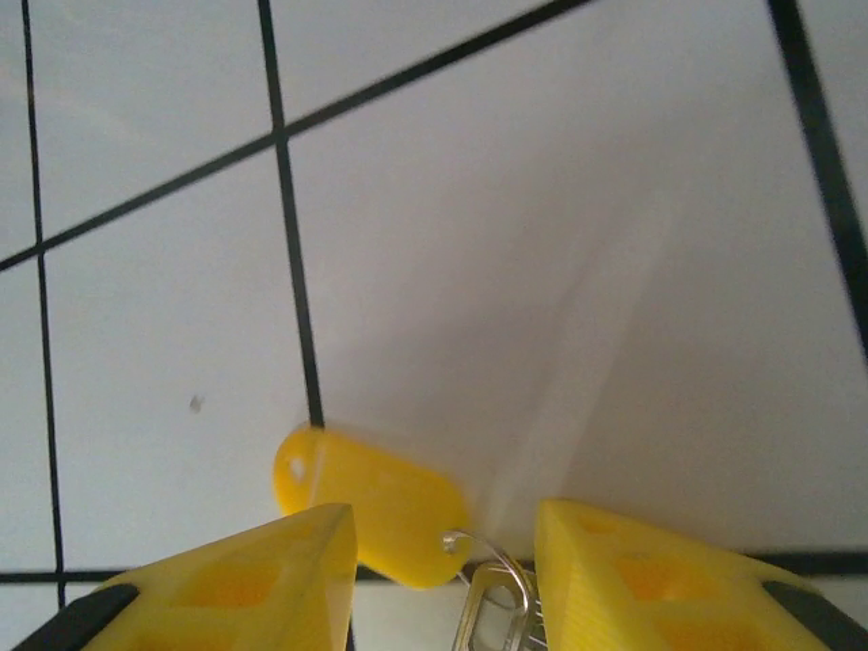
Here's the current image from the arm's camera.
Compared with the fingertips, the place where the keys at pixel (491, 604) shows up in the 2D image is lower.
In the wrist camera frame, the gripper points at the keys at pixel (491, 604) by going down.
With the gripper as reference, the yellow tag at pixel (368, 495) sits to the left.
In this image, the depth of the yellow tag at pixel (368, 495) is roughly 11 cm.
